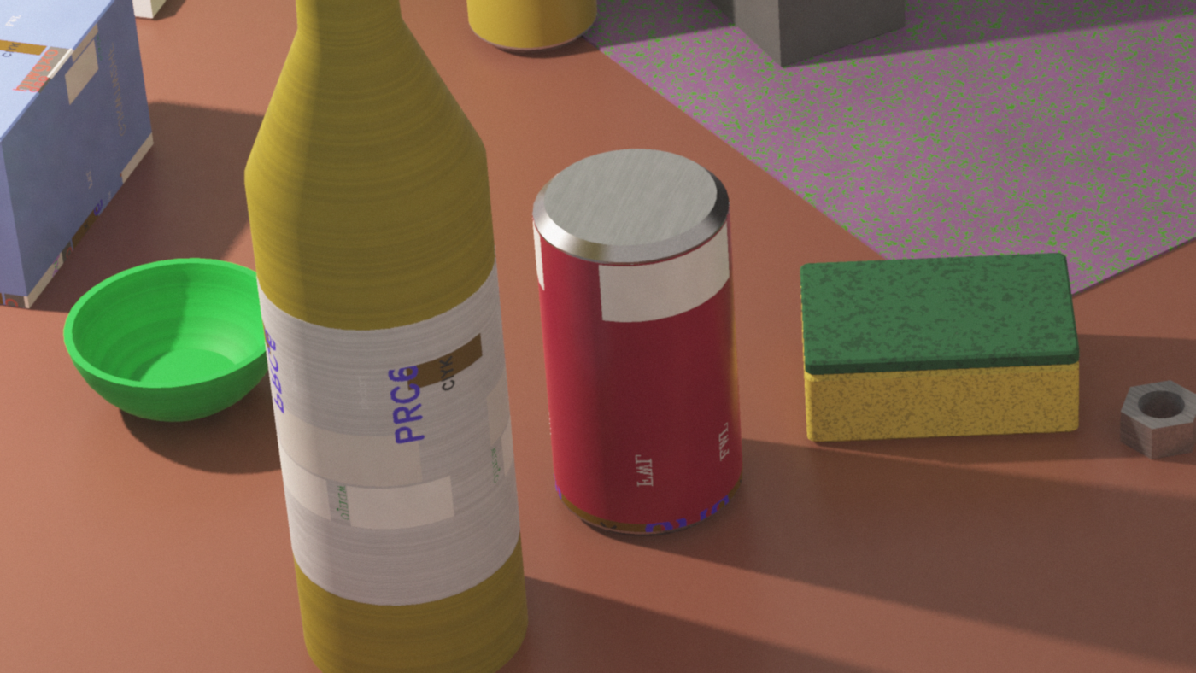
Input: how far away is the bowl at (171, 338) from the can at (640, 341)
In m, please.
Output: 0.23
Input: Give the depth of the can at (640, 341) relative to the camera. In m, please.
Output: 1.39
Input: Give an estimate of the distance between the sponge at (939, 348) and the nut at (1159, 419). In m, please.
Output: 0.08
Input: From this vantage point, how far off is the nut at (1159, 419), in m?
Output: 1.46
Input: How much distance separates the camera from the point at (499, 225), in m?
Output: 1.61
Input: I'd like the distance from the camera to the bowl at (171, 338). In m, please.
Output: 1.55
Input: Is distance camera to the sponge at (939, 348) smaller than 2.2 m?
Output: Yes
